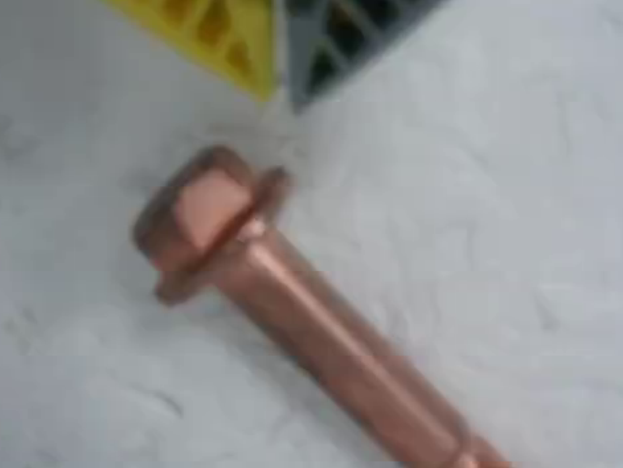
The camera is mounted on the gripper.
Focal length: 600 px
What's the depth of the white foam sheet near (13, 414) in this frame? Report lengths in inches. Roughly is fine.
6 inches
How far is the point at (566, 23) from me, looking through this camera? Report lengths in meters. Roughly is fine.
0.16 meters
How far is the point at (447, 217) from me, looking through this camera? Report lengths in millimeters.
158 millimeters
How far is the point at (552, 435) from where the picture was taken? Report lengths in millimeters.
149 millimeters
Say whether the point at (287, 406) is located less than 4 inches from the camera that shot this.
No
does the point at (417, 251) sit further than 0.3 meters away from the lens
No
